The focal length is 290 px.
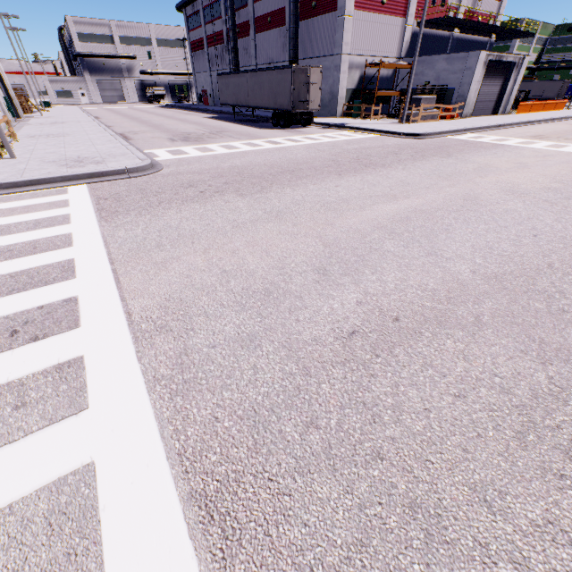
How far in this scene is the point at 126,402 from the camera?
2836 mm

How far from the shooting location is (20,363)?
3.25 meters

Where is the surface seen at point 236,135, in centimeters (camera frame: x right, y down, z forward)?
(-340, -1032, 1959)

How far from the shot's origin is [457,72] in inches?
1005

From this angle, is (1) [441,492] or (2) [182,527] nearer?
(2) [182,527]

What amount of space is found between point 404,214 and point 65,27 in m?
101

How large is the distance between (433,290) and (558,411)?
2022mm

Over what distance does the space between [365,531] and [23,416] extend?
10.4 feet

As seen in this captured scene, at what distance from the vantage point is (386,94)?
28.0 metres

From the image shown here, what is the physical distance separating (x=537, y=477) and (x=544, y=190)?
31.8 ft

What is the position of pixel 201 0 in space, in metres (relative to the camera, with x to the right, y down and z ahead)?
(-12.63, -42.71, 42.78)

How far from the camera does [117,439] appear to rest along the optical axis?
2.54 meters

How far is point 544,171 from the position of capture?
1072 centimetres

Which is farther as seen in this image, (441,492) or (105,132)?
(105,132)

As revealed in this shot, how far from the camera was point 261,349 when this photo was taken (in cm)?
342

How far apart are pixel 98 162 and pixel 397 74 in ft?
104

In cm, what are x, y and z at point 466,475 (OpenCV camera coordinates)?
(144, 152, 229)

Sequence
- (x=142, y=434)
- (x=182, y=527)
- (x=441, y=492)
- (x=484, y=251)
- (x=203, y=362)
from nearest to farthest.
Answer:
(x=182, y=527) < (x=441, y=492) < (x=142, y=434) < (x=203, y=362) < (x=484, y=251)

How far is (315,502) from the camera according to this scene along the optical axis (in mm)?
2143

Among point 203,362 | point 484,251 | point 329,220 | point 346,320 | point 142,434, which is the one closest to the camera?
point 142,434

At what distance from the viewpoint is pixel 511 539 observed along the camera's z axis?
1.96 meters

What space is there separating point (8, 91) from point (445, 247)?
43.1 metres

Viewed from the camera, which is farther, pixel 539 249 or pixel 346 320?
pixel 539 249
